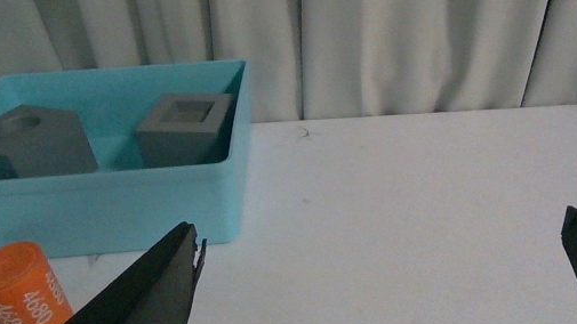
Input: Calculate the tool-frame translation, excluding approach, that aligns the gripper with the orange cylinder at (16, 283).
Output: Left 0.227 m, then down 0.188 m
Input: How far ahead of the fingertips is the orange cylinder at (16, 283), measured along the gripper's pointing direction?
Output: 0.143 m
